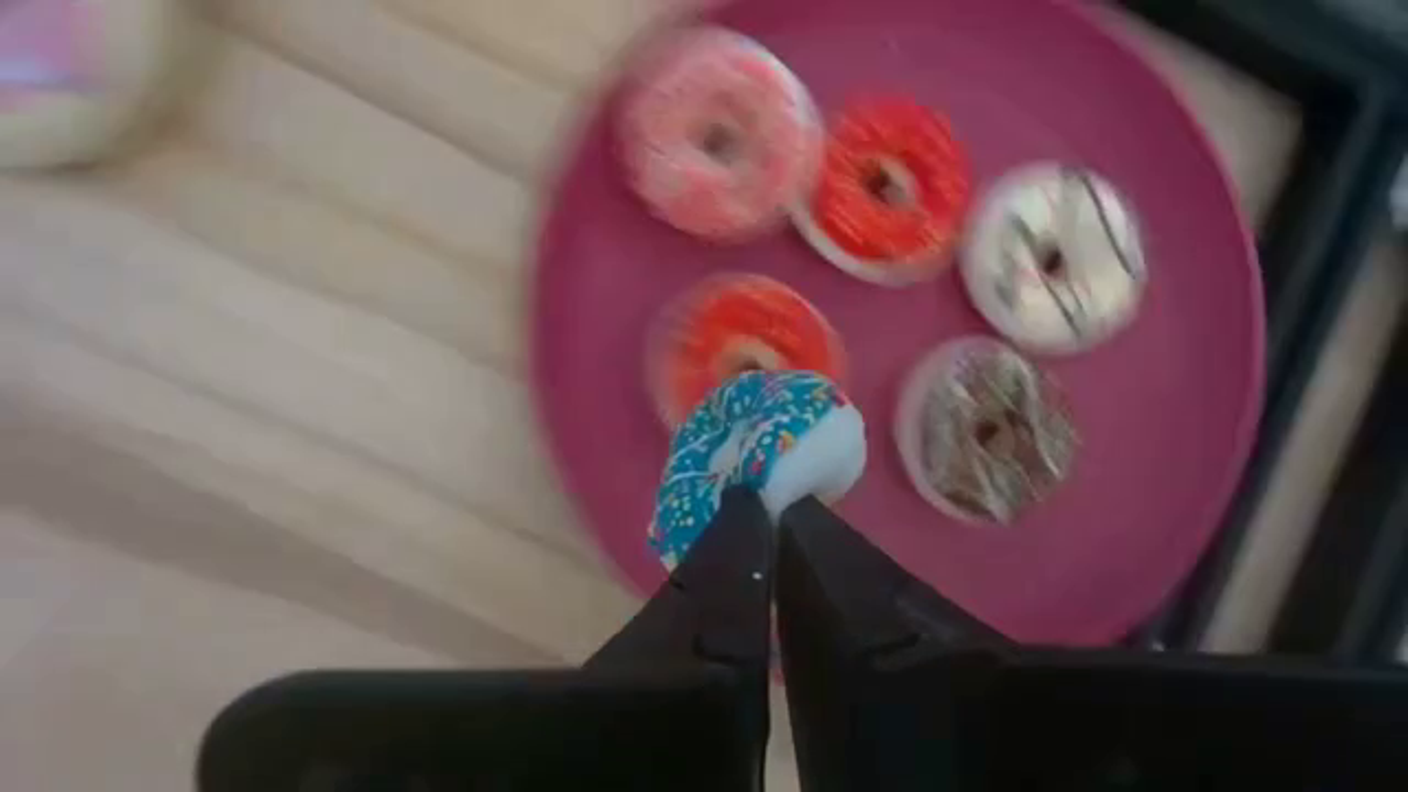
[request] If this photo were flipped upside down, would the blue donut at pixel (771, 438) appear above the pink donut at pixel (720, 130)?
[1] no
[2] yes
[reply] 2
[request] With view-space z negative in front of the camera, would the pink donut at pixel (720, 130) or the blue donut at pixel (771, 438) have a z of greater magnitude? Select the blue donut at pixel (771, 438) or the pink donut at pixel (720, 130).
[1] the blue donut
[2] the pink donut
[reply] 2
